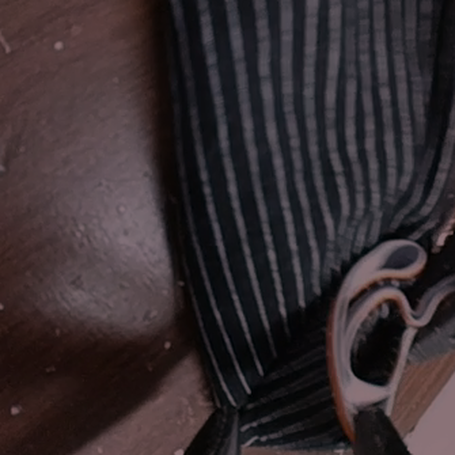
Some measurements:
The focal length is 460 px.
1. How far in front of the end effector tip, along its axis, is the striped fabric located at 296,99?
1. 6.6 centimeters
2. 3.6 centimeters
2
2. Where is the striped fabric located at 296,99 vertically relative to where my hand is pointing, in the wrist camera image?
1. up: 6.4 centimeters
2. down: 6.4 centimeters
1
